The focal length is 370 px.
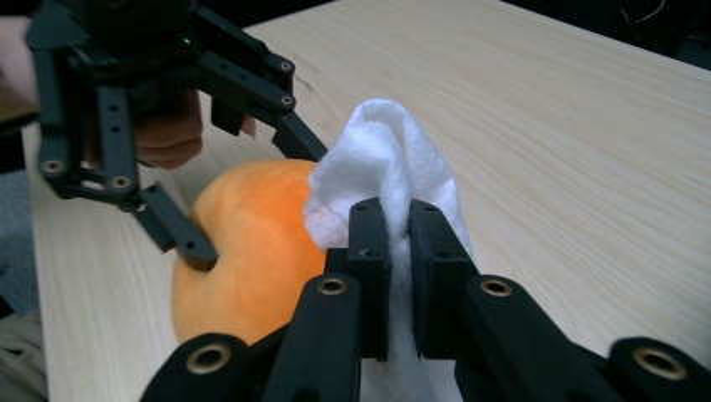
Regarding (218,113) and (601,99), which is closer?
(218,113)

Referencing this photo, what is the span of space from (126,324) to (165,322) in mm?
23

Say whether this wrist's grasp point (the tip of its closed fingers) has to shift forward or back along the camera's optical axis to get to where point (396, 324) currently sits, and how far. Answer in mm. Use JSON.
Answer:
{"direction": "back", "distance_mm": 26}

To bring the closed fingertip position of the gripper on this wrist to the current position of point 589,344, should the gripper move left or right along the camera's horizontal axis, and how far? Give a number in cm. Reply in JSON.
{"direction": "right", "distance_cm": 11.7}

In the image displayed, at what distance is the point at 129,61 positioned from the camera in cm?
15.2

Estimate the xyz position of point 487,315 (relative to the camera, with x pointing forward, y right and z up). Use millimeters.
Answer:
(60, 22, -19)

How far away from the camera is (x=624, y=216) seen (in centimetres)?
24.9

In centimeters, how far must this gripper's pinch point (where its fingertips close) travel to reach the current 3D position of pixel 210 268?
6.3

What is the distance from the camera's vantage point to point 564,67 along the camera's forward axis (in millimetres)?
388

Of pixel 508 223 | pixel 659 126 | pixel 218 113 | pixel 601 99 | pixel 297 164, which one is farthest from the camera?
pixel 601 99

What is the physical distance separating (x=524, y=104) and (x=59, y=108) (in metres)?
0.348

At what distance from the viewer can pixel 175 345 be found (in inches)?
8.01

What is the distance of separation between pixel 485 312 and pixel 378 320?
2.4cm

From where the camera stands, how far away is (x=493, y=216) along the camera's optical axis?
0.255 meters

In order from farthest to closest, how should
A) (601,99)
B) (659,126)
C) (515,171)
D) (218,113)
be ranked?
(601,99), (659,126), (515,171), (218,113)

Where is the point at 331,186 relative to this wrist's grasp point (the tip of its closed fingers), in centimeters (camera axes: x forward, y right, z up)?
(0.2, -1.6, 1.3)

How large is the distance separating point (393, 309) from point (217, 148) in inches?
11.03

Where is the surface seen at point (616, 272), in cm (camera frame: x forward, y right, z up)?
(22.1, 16.0, -4.3)

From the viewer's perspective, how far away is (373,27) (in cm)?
47.9

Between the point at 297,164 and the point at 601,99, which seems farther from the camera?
the point at 601,99

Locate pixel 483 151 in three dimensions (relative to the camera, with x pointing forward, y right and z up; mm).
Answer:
(302, 108, 42)

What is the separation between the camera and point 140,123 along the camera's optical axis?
7.08 inches

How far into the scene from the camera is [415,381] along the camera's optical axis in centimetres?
8.5

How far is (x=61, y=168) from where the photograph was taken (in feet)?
0.422

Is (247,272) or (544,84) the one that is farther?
(544,84)

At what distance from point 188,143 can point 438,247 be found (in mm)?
177

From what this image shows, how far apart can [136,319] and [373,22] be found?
0.444 m
